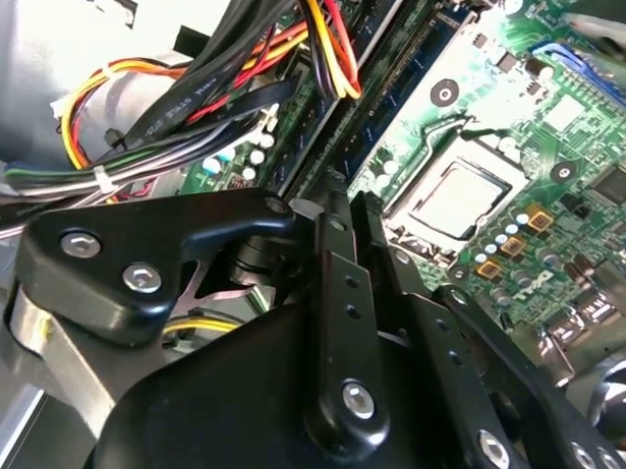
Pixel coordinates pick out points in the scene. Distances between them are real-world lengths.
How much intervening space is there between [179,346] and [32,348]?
0.21 m

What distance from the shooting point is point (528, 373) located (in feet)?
0.31

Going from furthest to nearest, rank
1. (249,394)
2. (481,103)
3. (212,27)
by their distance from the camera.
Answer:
(481,103), (212,27), (249,394)

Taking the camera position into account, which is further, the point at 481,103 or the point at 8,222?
the point at 481,103

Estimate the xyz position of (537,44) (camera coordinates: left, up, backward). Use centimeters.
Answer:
(-8.2, 6.9, -14.4)

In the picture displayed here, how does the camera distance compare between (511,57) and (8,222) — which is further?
(511,57)

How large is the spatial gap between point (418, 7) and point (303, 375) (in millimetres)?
134

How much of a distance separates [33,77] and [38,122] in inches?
0.85

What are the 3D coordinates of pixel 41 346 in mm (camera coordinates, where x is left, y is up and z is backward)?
(49, -20, -73)

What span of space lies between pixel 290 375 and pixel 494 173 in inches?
6.04

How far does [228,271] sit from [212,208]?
1.9 centimetres

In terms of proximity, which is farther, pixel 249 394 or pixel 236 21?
pixel 236 21

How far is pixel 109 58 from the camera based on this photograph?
175 millimetres

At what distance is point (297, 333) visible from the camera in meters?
0.08

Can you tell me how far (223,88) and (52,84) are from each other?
0.401ft

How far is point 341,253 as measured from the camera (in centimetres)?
10.4

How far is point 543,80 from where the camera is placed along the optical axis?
15.5 cm

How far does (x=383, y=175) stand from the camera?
18.7 cm

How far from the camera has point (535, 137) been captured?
17.9 centimetres

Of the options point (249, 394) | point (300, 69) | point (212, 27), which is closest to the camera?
point (249, 394)

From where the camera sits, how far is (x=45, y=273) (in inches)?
2.63

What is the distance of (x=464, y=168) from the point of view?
0.18m

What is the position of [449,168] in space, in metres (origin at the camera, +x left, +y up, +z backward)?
(-0.062, 0.030, -0.182)
